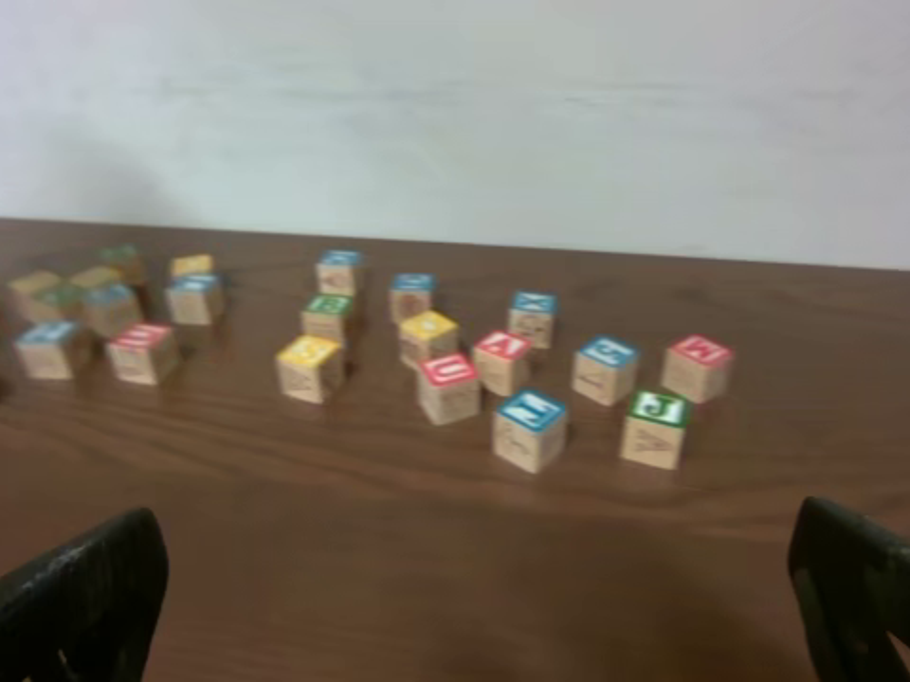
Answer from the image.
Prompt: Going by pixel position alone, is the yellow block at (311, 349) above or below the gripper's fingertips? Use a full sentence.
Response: The yellow block at (311, 349) appears above the gripper's fingertips in the picture.

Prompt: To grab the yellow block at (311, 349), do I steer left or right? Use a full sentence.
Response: The side of the gripper that the yellow block at (311, 349) is on is the left.

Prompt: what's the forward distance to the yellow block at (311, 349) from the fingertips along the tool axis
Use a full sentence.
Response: Only counting the approach direction, the yellow block at (311, 349) is forward of the fingertip plane by 11.3 inches.

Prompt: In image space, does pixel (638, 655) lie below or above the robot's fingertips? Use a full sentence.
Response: Pixel (638, 655) appears below the robot's fingertips in the image.

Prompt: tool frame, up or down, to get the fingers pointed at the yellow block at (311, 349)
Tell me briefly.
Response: The gripper should go down.

